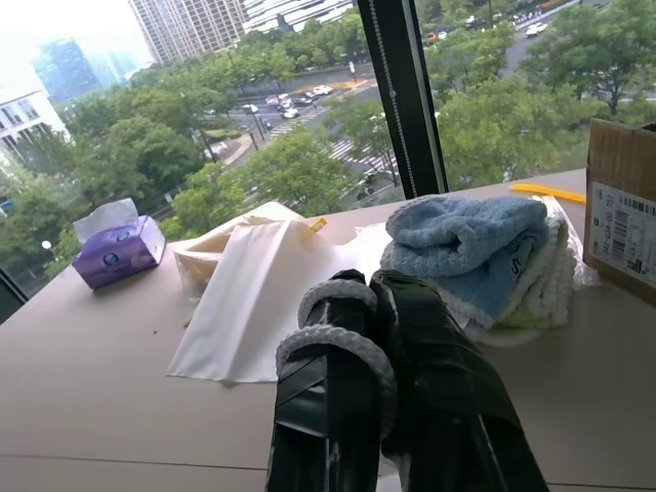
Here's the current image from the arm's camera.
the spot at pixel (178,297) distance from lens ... 51.3 centimeters
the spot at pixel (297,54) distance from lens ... 74.8 centimeters
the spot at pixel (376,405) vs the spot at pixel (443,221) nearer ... the spot at pixel (376,405)
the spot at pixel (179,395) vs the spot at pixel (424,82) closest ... the spot at pixel (179,395)
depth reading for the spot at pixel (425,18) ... 64.0 centimeters
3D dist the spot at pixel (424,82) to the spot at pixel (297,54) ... 23.9 centimeters
